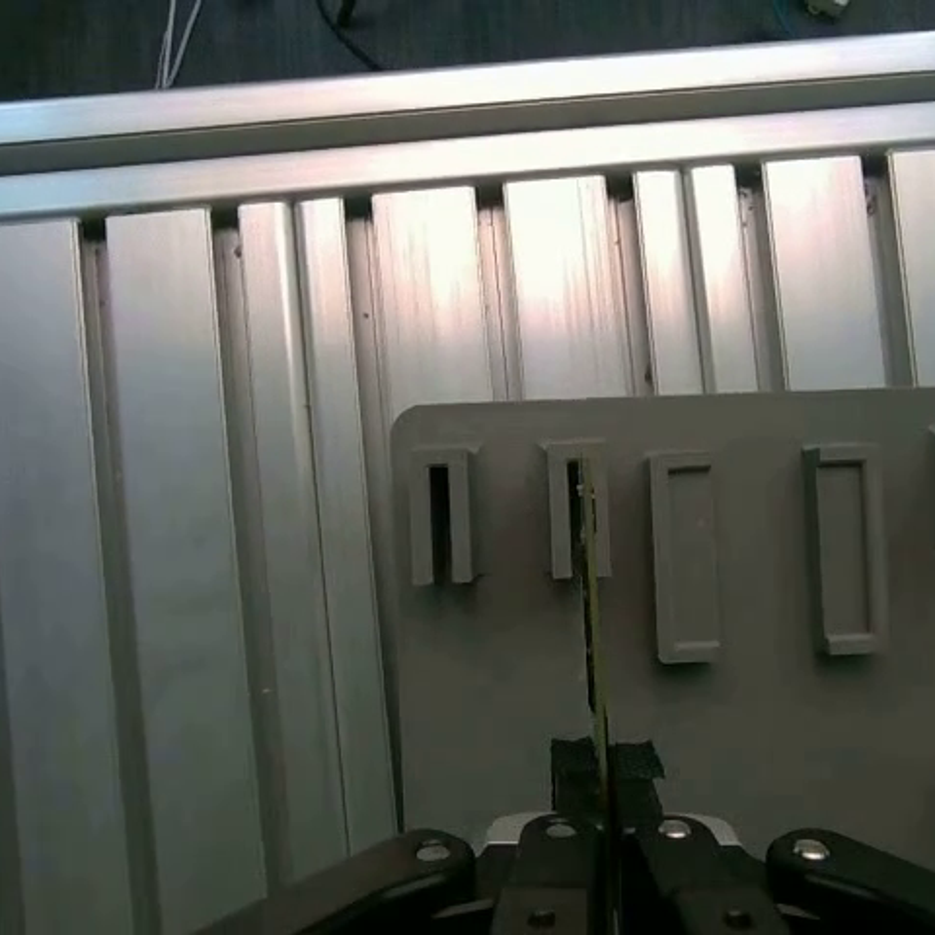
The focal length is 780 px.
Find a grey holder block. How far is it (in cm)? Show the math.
Location: (848, 544)
Opposite edges: (841, 445), (852, 654)
Apparent size = √((852 − 841)² + (654 − 445)²) = 209 px
True size ≈ 5.8 cm
Depth = focal length × true size / apparent size = 780 × 5.8 / 209 = 21.6 cm
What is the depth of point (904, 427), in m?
0.23
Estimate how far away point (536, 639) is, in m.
0.22
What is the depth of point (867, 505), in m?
0.21
